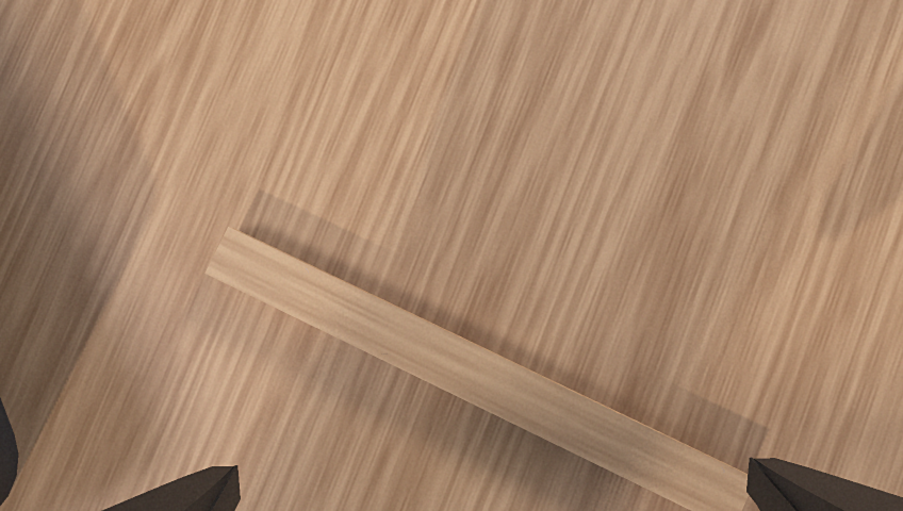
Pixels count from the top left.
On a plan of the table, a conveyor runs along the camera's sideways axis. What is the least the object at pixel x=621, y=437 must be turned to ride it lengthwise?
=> 25 degrees.
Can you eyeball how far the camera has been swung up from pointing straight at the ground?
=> 6 degrees.
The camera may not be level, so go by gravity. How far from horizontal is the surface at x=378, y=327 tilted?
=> 0 degrees.
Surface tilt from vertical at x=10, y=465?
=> 0 degrees.
